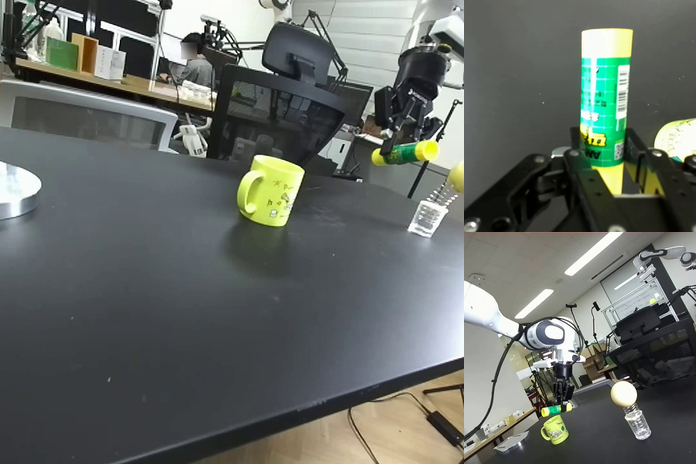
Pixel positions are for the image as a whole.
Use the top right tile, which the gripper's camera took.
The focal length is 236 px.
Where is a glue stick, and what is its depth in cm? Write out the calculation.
Location: (606, 97)
Edge pixels: (580, 110), (627, 111)
Size in the image = √((627 - 580)² + (111 - 110)²) = 47 px
Physical size ≈ 3.1 cm
Distance from the camera = focal length × physical size / size in the image = 236 × 3.1 / 47 = 15.6 cm
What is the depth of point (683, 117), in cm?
36.0
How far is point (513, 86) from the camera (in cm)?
31.0
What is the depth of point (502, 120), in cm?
30.3
